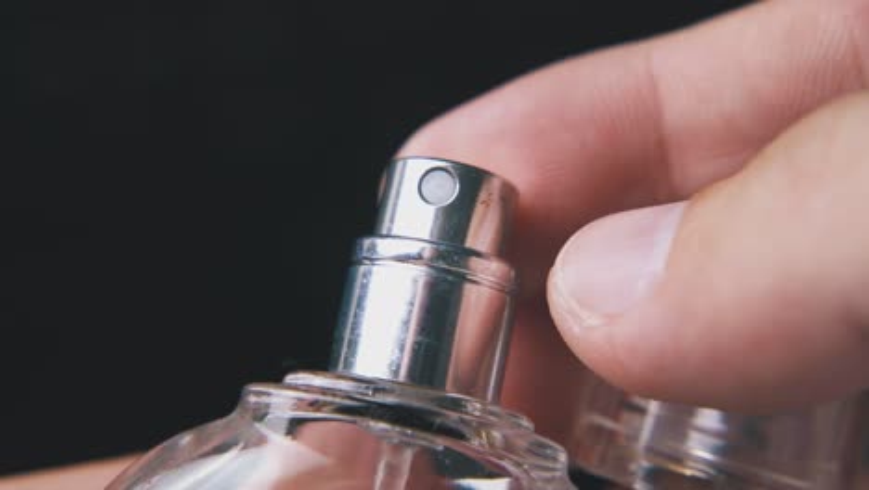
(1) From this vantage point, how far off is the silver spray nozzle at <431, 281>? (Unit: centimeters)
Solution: 14.6
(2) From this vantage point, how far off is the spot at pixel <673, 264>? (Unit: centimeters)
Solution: 14.0
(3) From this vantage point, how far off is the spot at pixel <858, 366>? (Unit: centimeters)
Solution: 13.7
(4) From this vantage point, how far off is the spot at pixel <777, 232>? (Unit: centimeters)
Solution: 13.3
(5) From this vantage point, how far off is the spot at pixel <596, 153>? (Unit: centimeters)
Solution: 19.5
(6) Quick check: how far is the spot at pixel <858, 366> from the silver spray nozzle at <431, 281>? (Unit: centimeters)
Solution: 3.9
